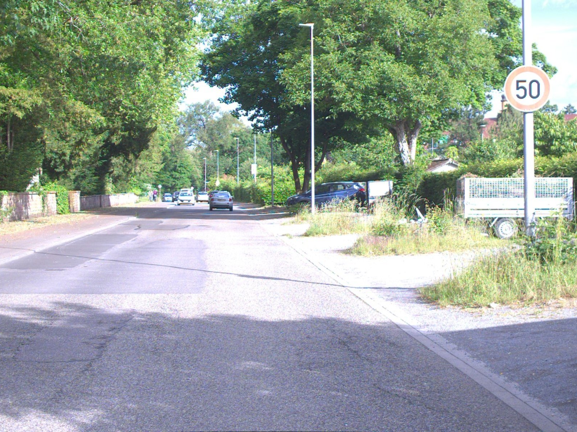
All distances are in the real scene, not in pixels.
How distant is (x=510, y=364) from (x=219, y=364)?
91.9 inches

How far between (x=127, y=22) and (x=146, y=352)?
30.7 m

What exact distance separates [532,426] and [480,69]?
5021 cm

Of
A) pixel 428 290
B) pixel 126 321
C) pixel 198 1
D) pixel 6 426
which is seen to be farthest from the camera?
pixel 198 1

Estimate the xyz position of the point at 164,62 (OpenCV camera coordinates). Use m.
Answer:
(-4.69, -5.75, 46.53)

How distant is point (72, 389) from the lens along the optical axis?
319 inches

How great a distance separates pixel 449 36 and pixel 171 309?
41603 millimetres

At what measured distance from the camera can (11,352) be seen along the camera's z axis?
9.92 meters

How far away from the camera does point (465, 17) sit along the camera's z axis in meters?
53.6

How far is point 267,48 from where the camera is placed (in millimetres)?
71426

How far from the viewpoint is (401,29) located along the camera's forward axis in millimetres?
53357

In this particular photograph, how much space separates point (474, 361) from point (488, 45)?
44.9m

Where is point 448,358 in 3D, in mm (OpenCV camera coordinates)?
(1310, 1154, 10120)

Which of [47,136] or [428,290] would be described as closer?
[428,290]

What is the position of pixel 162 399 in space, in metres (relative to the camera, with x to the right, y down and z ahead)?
(-0.80, 1.16, 7.86)

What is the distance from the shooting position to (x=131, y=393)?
8.02 metres

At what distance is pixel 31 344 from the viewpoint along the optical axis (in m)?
10.5

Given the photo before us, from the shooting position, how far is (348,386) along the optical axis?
8470mm

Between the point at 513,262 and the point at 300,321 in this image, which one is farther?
the point at 513,262

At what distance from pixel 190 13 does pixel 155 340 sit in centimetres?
3558

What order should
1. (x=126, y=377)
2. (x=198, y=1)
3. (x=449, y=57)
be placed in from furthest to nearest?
(x=449, y=57)
(x=198, y=1)
(x=126, y=377)

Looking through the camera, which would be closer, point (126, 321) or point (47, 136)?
point (126, 321)

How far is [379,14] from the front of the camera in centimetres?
5377
